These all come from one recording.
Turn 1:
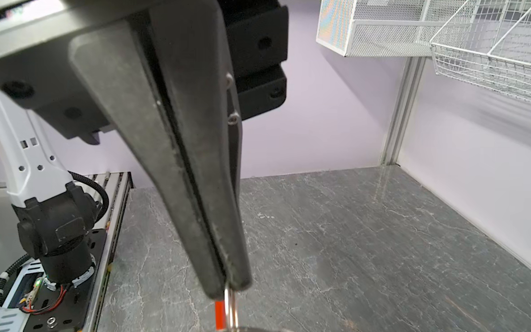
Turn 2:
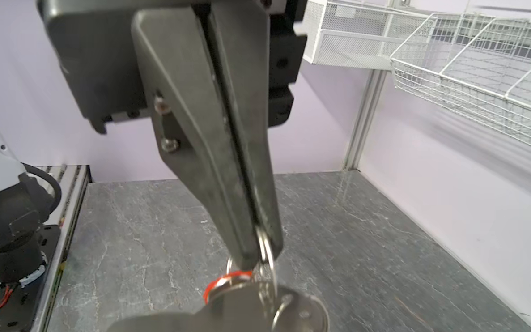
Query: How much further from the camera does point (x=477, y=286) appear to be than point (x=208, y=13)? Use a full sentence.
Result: The distance from the camera to point (x=477, y=286) exceeds that to point (x=208, y=13) by 0.435 m.
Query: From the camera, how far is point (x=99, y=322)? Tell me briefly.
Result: The scene depth at point (x=99, y=322) is 0.378 m.
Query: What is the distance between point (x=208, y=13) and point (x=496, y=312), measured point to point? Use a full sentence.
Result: The real-world distance between point (x=208, y=13) and point (x=496, y=312) is approximately 0.626 m.
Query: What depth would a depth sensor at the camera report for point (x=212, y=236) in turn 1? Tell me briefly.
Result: Point (x=212, y=236) in turn 1 is at a depth of 0.086 m.
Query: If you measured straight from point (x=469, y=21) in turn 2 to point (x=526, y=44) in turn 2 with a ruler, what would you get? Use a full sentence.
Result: The distance from point (x=469, y=21) in turn 2 to point (x=526, y=44) in turn 2 is 0.113 m.
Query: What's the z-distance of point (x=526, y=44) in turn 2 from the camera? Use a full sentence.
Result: The camera is separated from point (x=526, y=44) in turn 2 by 0.518 m.
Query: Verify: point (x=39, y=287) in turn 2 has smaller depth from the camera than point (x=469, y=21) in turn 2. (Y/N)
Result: Y
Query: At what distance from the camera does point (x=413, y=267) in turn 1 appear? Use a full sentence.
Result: From the look of it, point (x=413, y=267) in turn 1 is 0.514 m from the camera.
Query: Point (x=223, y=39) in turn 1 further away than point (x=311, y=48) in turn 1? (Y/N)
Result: N
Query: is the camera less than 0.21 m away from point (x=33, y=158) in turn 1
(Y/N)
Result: N
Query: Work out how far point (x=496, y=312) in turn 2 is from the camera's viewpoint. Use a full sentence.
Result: The distance between the lens and point (x=496, y=312) in turn 2 is 0.497 m.
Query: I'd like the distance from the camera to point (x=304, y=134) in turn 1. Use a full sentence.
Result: From where the picture was taken, point (x=304, y=134) in turn 1 is about 0.817 m away.
